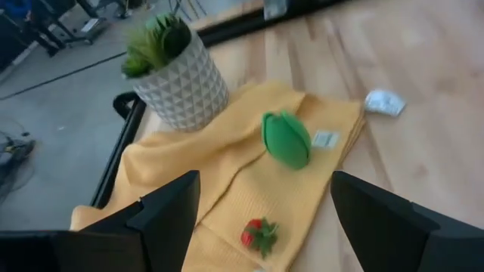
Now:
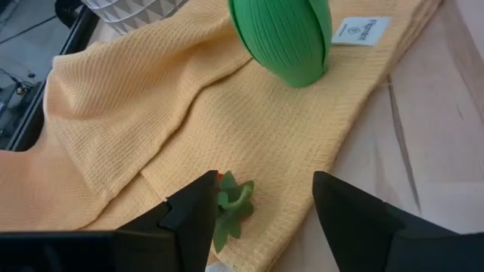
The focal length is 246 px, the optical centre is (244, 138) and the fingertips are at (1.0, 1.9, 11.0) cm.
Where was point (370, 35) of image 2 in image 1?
[330, 142]
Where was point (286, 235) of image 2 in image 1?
[296, 250]
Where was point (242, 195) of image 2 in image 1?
[274, 228]
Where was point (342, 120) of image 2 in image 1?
[319, 190]
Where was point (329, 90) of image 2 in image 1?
[311, 172]
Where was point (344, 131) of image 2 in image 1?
[320, 196]
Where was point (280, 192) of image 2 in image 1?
[290, 228]
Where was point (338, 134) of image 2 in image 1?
[317, 197]
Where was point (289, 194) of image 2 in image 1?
[295, 230]
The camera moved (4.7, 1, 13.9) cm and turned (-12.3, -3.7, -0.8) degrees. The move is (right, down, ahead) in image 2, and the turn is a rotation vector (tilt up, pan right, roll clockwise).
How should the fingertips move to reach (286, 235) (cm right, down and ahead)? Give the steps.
Match in image 1: (296, 250)
Lens distortion: small
Corrected for the turn = (296, 250) rotated by (12.3, 3.7, 0.8) degrees = (307, 193)
Shift in y = 193 - 235 = -42 px
Pixels from centre = 193 - 138 = 55 px
Depth = (focal length · move down - pixels from centre · move ahead) / shift = (246 · 1 - 55 · 13.9) / (-42) = (246 - 764.5) / (-42) = -518.5 / (-42) = 12.3 cm
Right of the camera = (x - centre x) · depth / focal length = (286 - 244) · 12.3 / 246 = 2.1 cm
Down from the camera = (y - centre y) · depth / focal length = (235 - 138) · 12.3 / 246 = 4.9 cm
From the fingertips = (right, down, depth) - fingertips = (2.1, 4.9, 12.3) - (1.0, 1.9, 11.0) = (1.1, 3.0, 1.3) cm
Between the fingers? no
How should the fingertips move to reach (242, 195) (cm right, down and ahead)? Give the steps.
Match in image 1: (274, 228)
Lens distortion: small
Corrected for the turn = (274, 228) rotated by (12.3, 3.7, 0.8) degrees = (287, 173)
Shift in x = 287 - 242 = 45 px
Pixels from centre = 287 - 244 = 43 px
Depth = (focal length · move right - pixels from centre · move ahead) / shift = (246 · 4.7 - 43 · 13.9) / 45 = (1156.2 - 597.7) / 45 = 558.5 / 45 = 12.4 cm
Right of the camera = (x - centre x) · depth / focal length = (242 - 244) · 12.4 / 246 = -0.1 cm
Down from the camera = (y - centre y) · depth / focal length = (195 - 138) · 12.4 / 246 = 2.9 cm
From the fingertips = (right, down, depth) - fingertips = (-0.1, 2.9, 12.4) - (1.0, 1.9, 11.0) = (-1.1, 1.0, 1.4) cm
Between the fingers? maybe
